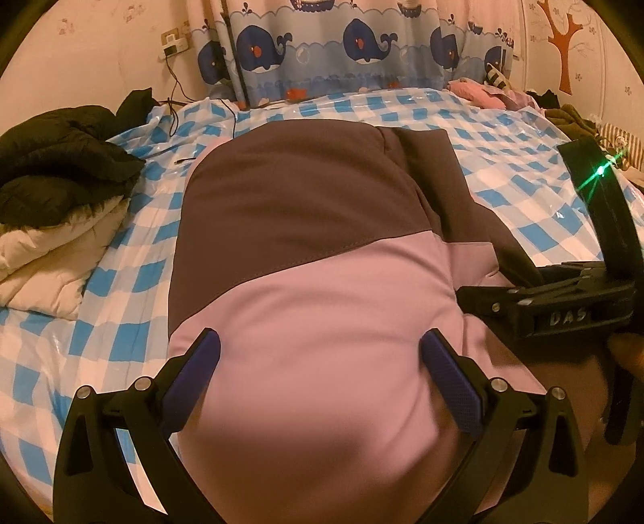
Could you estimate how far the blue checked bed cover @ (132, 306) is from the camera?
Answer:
26.3 centimeters
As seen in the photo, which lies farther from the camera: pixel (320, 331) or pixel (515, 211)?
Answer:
Pixel (515, 211)
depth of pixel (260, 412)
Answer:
9.2 centimeters
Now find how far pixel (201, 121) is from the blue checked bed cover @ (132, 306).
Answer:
59.8 centimeters
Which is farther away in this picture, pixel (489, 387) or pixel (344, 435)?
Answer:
Pixel (344, 435)
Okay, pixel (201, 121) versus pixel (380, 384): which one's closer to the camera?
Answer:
Pixel (380, 384)
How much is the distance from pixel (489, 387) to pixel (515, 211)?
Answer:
39.0 centimeters
